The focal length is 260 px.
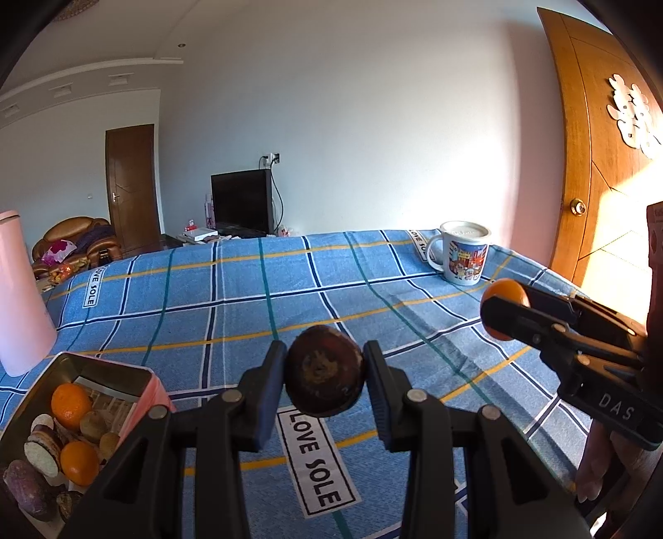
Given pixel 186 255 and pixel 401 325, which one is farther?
pixel 186 255

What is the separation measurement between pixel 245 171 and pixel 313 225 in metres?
0.615

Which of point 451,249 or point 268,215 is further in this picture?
point 268,215

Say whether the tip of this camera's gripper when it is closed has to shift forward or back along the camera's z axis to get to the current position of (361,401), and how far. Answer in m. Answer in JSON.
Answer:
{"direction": "forward", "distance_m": 0.065}

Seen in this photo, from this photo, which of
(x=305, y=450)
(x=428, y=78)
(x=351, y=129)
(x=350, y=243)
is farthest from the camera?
(x=351, y=129)

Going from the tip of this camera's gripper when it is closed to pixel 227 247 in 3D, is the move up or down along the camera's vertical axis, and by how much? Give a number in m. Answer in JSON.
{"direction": "up", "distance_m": 0.094}

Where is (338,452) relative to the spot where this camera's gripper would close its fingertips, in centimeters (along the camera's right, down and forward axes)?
(1.0, 8.4, 2.0)

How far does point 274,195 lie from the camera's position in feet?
5.547

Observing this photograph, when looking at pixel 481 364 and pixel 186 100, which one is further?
pixel 186 100

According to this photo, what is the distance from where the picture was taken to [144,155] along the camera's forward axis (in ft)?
9.716

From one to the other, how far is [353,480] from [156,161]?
466.7cm

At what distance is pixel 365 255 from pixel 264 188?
127.8cm

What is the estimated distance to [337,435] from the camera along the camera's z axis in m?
0.165

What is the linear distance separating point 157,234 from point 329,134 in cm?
373.9

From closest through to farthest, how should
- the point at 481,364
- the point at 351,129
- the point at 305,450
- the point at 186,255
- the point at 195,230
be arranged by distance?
the point at 305,450, the point at 481,364, the point at 186,255, the point at 351,129, the point at 195,230

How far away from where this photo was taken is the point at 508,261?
391 mm

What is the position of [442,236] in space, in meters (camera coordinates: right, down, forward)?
(0.205, -0.082, 0.401)

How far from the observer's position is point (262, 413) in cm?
7.2

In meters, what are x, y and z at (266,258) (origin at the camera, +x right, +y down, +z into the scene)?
(-0.092, -0.039, 0.394)

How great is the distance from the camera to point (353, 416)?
18.1 centimetres

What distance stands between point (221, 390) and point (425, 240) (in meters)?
0.456

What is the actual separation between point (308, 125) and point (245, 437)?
5.352 feet

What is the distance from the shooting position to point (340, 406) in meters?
0.095

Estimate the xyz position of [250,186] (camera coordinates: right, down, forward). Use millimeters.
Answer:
(-503, -655, 1577)

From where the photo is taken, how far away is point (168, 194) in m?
3.138

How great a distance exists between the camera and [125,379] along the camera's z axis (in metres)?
0.160

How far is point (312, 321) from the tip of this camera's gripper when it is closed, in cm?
17.4
